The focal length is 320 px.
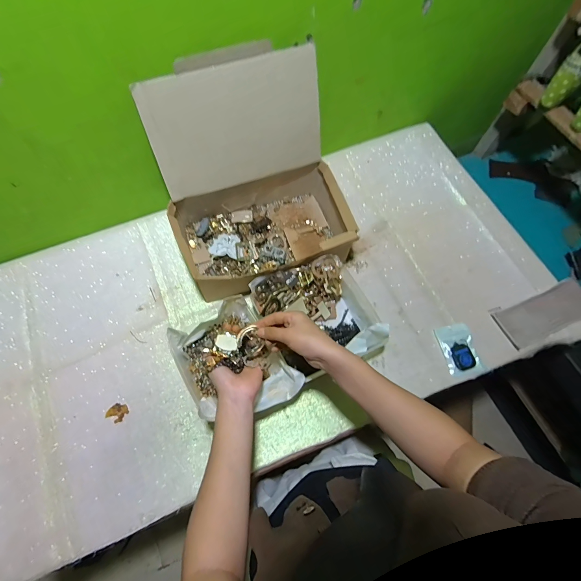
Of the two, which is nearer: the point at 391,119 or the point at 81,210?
the point at 81,210

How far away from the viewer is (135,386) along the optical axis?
1.874 feet

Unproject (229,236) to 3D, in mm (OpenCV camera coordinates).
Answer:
(-133, -113, 678)

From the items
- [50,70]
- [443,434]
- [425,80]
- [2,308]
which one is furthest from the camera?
[425,80]

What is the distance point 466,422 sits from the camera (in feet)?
3.85

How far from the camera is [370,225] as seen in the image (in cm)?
74.3

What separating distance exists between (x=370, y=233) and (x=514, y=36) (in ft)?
1.69

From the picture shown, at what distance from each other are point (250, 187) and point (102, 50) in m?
0.32

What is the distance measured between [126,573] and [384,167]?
5.025ft

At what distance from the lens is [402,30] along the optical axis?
27.36 inches

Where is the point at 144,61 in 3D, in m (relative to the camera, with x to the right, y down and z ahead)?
(-0.221, -0.338, 0.481)

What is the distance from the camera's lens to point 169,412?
0.56 m

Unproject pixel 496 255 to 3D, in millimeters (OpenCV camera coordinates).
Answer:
(433, -71, 709)

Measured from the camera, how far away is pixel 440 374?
0.60m

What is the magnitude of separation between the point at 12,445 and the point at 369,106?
1.01 meters

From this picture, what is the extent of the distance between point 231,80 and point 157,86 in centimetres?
12.3

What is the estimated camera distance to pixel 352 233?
604mm

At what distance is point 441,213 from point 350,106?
332 mm

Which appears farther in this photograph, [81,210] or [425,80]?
[425,80]

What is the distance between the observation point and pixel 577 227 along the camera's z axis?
0.91m

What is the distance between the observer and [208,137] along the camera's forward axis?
0.59 metres

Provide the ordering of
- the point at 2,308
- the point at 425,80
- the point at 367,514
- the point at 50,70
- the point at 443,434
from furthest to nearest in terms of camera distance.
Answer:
the point at 425,80, the point at 2,308, the point at 50,70, the point at 443,434, the point at 367,514

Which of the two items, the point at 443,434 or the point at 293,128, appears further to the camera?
the point at 293,128
